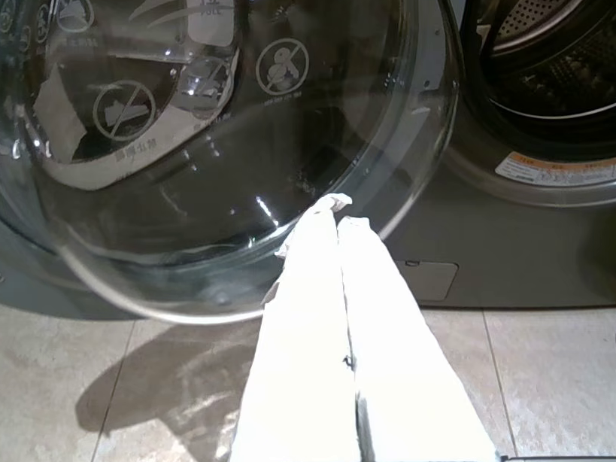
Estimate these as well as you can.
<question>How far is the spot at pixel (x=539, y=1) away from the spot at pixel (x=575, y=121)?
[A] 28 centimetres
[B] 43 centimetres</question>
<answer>B</answer>
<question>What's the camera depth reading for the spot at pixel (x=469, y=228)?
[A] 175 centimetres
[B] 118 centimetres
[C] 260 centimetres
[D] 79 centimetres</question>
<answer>D</answer>
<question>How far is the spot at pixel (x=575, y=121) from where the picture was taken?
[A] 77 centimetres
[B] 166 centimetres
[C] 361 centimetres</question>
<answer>A</answer>
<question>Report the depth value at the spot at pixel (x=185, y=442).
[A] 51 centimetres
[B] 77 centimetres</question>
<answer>B</answer>
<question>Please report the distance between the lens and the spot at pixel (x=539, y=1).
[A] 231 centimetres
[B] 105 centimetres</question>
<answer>B</answer>
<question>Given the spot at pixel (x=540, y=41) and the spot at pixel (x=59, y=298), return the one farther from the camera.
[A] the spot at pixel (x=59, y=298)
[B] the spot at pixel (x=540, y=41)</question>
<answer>B</answer>
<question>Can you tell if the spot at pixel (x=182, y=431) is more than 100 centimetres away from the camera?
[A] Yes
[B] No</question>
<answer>B</answer>
